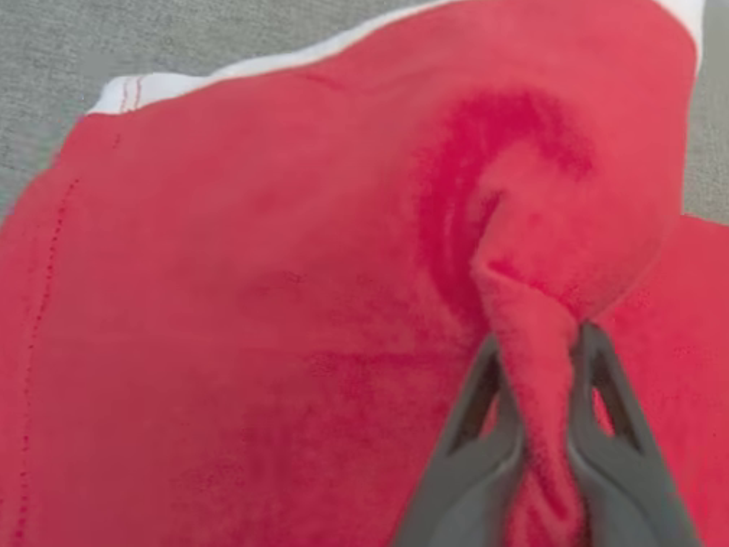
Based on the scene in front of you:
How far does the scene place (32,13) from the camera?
0.259m

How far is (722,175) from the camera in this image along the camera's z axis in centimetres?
29.8

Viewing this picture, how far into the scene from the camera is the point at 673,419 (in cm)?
21.4

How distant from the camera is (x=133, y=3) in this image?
0.267 metres

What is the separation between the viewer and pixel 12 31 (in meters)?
0.255

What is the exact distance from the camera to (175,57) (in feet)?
0.859
